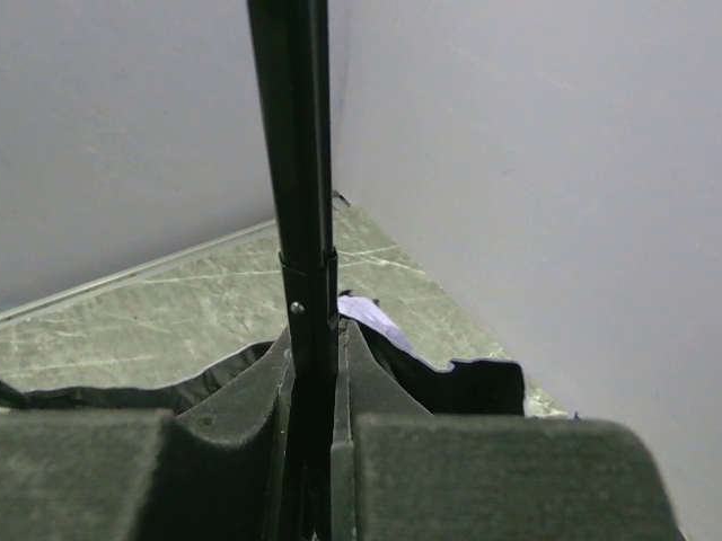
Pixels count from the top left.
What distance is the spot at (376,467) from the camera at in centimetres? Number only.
3.2
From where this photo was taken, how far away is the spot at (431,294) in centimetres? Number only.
70.7
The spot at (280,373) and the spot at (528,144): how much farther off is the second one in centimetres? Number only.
42.6
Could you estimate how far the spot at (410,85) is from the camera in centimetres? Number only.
63.7
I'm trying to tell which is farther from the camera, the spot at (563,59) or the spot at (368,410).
spot at (563,59)
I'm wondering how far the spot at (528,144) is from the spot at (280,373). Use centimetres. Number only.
49.3
